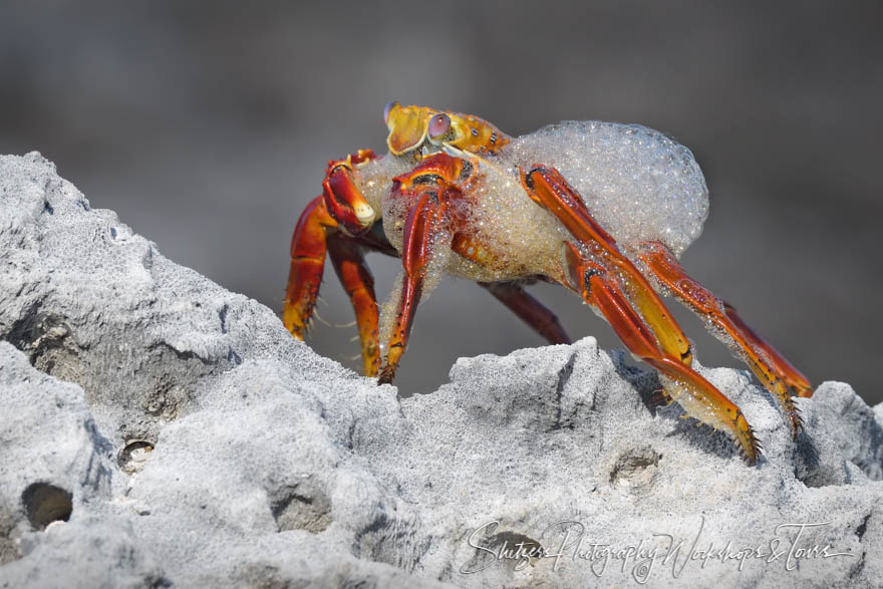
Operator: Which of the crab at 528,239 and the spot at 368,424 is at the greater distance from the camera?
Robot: the crab at 528,239
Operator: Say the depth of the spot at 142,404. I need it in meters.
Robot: 0.228 m
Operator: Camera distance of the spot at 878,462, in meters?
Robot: 0.305 m
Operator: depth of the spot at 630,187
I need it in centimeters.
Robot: 28.6 cm
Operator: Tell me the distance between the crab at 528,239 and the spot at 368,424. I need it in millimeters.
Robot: 69 mm
